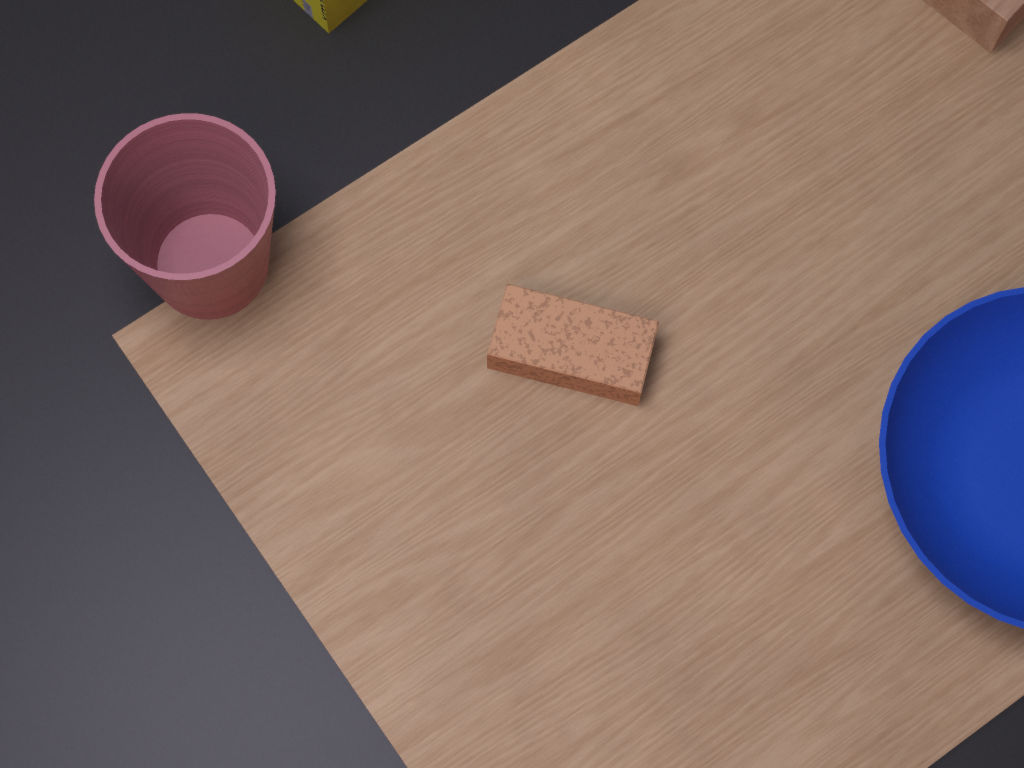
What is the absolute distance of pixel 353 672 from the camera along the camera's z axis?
0.89 metres

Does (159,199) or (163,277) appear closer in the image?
(163,277)

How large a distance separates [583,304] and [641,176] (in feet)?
0.28

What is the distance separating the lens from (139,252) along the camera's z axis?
3.013ft

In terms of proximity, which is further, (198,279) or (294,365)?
(294,365)

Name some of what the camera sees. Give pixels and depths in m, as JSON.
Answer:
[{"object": "cup", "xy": [190, 212], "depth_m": 0.951}]

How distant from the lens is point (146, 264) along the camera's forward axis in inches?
36.43

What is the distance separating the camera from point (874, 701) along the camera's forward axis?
2.928 ft

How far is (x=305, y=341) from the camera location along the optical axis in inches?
37.04

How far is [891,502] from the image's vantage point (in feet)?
2.89

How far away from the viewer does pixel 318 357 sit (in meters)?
0.94

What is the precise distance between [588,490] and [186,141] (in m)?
0.25

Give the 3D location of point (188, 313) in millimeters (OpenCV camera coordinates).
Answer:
(-154, -34, 935)

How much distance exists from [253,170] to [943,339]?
12.89 inches

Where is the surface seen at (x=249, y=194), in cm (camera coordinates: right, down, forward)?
(-12.3, -8.9, 92.0)

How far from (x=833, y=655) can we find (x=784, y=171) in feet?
0.79

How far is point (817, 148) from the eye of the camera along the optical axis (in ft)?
3.20
